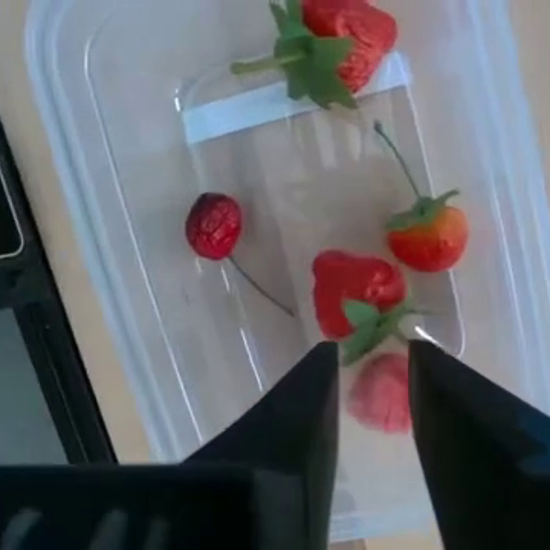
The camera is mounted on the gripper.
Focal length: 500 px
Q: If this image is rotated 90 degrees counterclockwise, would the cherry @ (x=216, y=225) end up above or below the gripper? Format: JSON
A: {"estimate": "below"}
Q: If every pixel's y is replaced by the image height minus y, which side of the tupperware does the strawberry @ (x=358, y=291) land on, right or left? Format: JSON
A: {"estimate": "right"}
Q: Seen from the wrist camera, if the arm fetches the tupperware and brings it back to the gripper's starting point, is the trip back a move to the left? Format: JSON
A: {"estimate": "no"}
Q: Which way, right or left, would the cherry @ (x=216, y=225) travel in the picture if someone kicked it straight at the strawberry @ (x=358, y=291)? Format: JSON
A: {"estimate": "right"}
